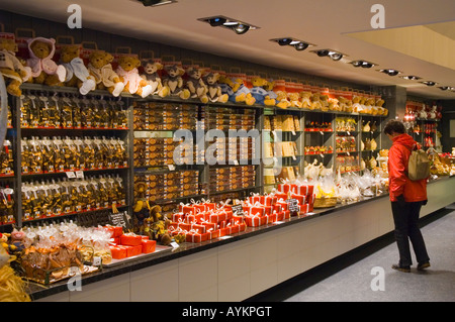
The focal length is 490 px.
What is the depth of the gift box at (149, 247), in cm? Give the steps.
Edge pixels: (140, 244), (156, 244)
Physical span ≈ 11.6 cm
Apparent span = 156 - 140 = 16 px
Depth = focal length * physical span / apparent span = 490 * 11.6 / 16 = 355.2 cm
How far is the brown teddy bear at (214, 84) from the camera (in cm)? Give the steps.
Edge pixels: (210, 71), (221, 102)
Physical span ≈ 39.4 cm
Apparent span = sqrt((221 - 210)^2 + (102 - 71)^2) = 33 px
Depth = focal length * physical span / apparent span = 490 * 39.4 / 33 = 585.0 cm
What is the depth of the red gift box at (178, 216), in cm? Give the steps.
Edge pixels: (171, 216), (184, 216)
Physical span ≈ 11.5 cm
Apparent span = 184 - 171 = 13 px
Depth = focal length * physical span / apparent span = 490 * 11.5 / 13 = 433.5 cm
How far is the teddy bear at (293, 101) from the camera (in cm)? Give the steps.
Edge pixels: (295, 92), (295, 108)
Physical span ≈ 23.4 cm
Apparent span = 108 - 92 = 16 px
Depth = focal length * physical span / apparent span = 490 * 23.4 / 16 = 716.6 cm
